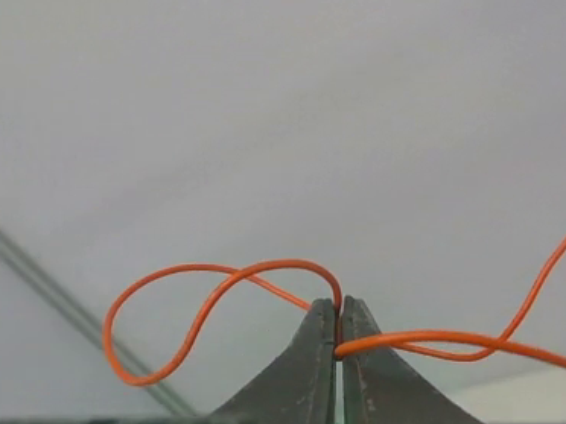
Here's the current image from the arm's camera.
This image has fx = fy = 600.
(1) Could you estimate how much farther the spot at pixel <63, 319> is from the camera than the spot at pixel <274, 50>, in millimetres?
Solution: 355 millimeters.
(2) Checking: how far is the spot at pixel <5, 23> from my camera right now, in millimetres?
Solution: 790 millimeters.
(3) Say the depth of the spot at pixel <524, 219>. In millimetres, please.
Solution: 728 millimeters.
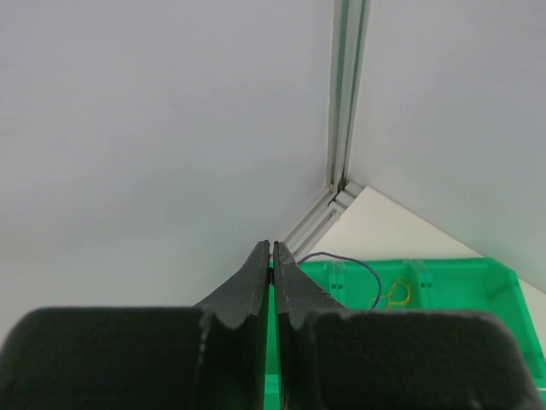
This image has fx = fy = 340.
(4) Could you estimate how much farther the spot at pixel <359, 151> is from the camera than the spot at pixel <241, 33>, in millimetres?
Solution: 284 millimeters.
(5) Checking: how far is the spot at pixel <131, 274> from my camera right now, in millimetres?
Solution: 369 millimeters.
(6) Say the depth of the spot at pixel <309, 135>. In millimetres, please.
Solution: 504 millimeters.
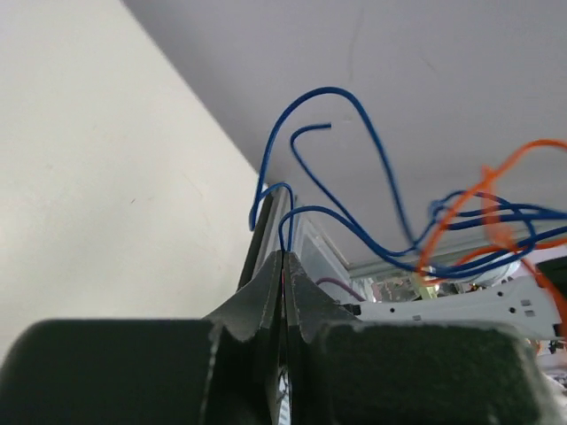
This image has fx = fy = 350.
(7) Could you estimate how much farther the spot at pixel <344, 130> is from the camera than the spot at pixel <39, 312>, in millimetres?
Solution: 317 millimeters.
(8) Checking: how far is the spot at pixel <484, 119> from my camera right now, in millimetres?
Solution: 529 millimeters.
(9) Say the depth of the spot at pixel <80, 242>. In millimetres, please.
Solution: 307 millimeters.
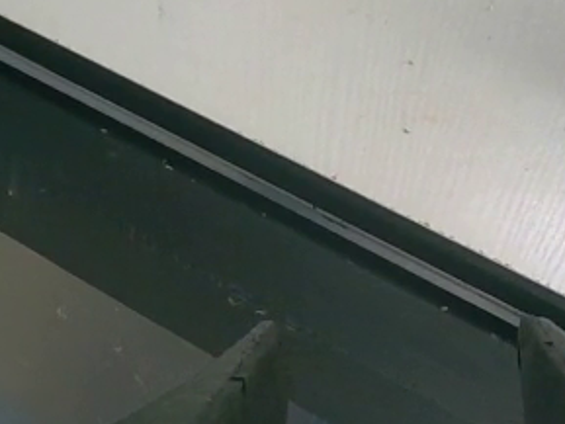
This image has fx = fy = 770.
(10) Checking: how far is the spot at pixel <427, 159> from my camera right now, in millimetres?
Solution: 291 millimeters.
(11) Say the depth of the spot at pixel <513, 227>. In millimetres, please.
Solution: 285 millimeters.
